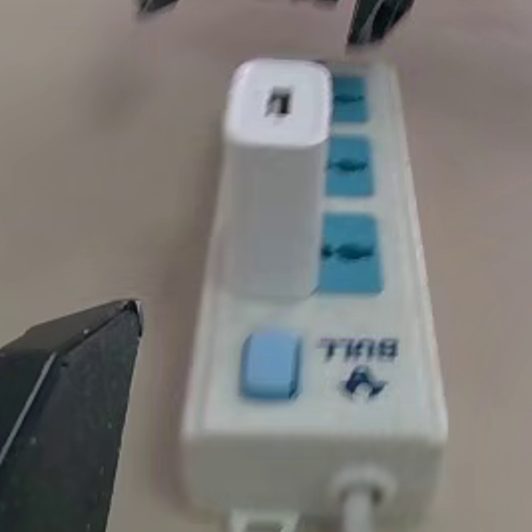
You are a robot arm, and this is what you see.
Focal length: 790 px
the charger, width
Tell me briefly.
=> The charger measures 2.3 cm across.
What is the real-world size of the charger at its longest? Tell me briefly.
=> The length of the charger is about 5.8 cm.
The strip is how far from the camera? Tell me briefly.
=> From the viewpoint of this photo, the strip is 18.9 cm away.
What's the 3D distance the charger to the strip? Tell me briefly.
=> The real-world distance between the charger and the strip is approximately 4.3 cm.
